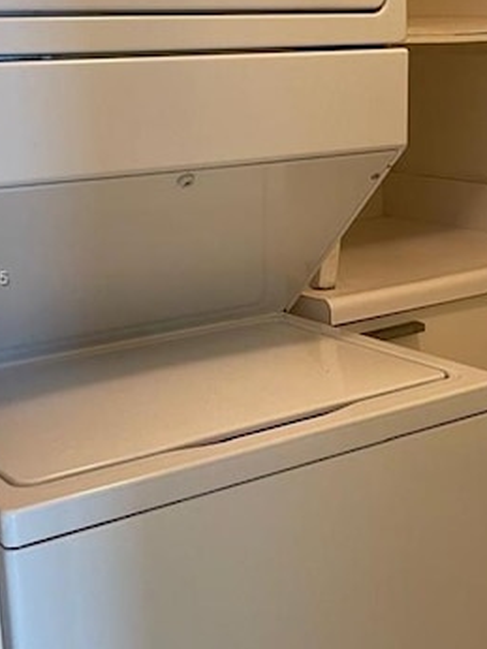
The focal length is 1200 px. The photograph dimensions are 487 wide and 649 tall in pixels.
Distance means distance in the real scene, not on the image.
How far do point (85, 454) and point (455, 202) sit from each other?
1.42 m

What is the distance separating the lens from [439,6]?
2510 millimetres

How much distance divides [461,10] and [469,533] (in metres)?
1.31

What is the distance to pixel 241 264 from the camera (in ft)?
5.85

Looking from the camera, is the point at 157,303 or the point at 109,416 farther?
the point at 157,303

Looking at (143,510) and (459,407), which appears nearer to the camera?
(143,510)

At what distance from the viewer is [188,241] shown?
1660mm

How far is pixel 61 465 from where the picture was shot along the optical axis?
4.41ft

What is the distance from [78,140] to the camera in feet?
4.58

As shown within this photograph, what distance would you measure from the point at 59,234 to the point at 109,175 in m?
0.12

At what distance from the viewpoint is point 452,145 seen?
101 inches

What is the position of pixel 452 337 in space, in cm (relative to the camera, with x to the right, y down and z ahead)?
(37, 2, 213)

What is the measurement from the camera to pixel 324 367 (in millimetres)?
1672

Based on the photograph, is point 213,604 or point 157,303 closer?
point 213,604

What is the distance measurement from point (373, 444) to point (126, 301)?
0.46 metres

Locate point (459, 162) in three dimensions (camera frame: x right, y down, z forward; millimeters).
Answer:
(466, -349, 2556)

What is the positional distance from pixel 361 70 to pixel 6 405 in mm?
634

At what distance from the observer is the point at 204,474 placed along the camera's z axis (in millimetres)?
1333

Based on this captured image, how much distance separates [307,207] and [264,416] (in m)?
0.38

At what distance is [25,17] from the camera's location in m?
1.34

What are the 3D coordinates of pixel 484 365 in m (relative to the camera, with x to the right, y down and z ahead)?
(0.44, 0.08, 2.19)
